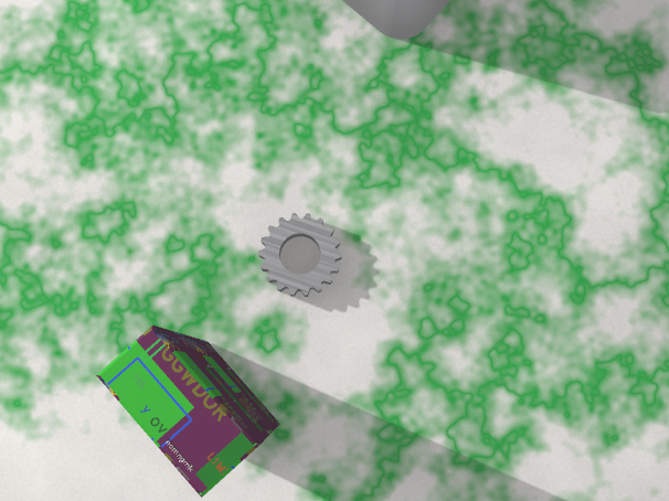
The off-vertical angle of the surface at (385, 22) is 0°.
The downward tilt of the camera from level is 82°.
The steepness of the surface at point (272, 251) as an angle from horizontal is 0°.
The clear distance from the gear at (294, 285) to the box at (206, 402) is 31 millimeters.
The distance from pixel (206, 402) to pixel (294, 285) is 111 millimeters.
